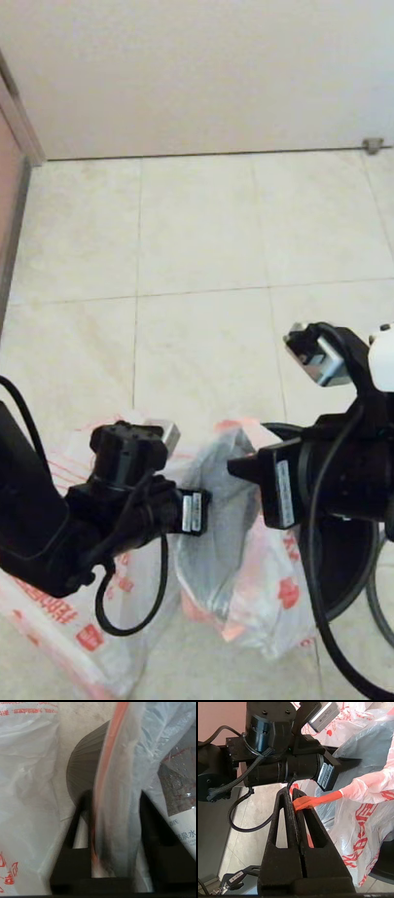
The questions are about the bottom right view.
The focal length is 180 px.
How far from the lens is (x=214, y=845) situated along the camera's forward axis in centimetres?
98.2

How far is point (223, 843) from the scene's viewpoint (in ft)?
3.337

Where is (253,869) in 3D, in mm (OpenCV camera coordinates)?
(-138, 227, 553)

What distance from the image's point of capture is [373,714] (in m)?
0.441

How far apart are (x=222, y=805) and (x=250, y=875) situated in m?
0.520

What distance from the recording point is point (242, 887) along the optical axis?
1.525 feet

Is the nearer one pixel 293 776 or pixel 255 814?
pixel 293 776

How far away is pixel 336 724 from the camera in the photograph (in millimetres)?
474

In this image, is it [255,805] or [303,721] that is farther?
[255,805]

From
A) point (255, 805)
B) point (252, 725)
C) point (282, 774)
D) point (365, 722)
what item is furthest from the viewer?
point (255, 805)

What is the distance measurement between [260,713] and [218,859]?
3.472 ft

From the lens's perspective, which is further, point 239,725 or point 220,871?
point 220,871

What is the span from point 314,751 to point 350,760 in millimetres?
92

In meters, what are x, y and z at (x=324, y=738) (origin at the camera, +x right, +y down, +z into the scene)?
(0.077, -0.169, 0.491)

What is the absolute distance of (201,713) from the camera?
54.2cm

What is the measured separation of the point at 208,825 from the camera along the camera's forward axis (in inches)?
35.45

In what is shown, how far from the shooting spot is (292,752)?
27.5cm

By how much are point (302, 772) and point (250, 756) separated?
9.3 centimetres

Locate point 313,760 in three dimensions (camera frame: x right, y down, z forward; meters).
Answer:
(0.027, -0.066, 0.298)

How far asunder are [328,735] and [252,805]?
517 mm

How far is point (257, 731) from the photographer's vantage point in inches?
8.37

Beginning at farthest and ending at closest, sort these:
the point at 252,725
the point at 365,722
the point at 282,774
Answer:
the point at 365,722 > the point at 282,774 > the point at 252,725

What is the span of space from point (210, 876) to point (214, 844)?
25.9 centimetres
